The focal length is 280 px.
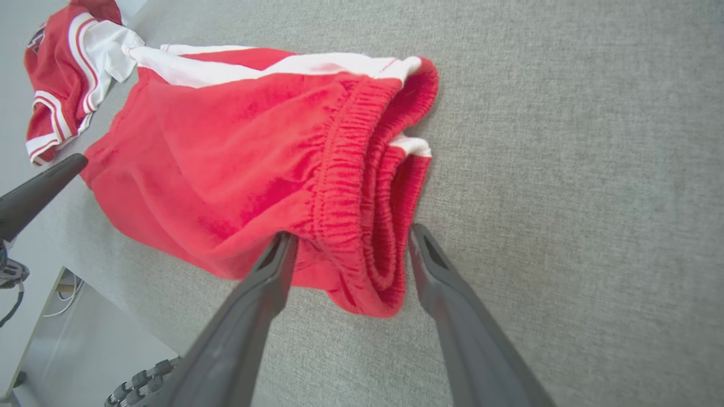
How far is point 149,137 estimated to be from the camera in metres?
0.224

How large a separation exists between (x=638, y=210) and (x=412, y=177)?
0.273 feet

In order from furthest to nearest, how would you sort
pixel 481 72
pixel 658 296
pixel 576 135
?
1. pixel 481 72
2. pixel 576 135
3. pixel 658 296

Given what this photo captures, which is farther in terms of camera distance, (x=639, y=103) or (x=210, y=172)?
(x=210, y=172)

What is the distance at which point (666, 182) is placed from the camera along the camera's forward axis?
9.3 centimetres

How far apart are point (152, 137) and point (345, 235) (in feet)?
0.714

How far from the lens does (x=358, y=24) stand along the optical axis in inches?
6.97

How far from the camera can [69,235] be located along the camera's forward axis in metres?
0.289

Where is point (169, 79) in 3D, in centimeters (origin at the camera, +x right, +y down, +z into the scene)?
(-15.8, -10.2, 22.5)

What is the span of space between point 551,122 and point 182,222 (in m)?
0.197

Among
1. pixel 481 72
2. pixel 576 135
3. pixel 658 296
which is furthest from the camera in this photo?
pixel 481 72

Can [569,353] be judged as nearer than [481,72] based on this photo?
Yes

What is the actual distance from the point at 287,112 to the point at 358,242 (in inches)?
2.91

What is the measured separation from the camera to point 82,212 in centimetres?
28.3

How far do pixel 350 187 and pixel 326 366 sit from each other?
92 millimetres

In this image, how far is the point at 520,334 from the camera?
4.00 inches

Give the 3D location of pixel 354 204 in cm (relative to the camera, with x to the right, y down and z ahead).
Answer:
(-0.2, 0.1, 9.8)

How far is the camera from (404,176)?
0.128m

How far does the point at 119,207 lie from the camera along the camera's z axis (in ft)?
0.693

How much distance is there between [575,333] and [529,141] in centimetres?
7.5

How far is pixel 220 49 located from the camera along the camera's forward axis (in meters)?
0.219

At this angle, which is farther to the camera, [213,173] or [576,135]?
[213,173]

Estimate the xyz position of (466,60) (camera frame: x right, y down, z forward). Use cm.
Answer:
(5.3, -7.1, 13.8)
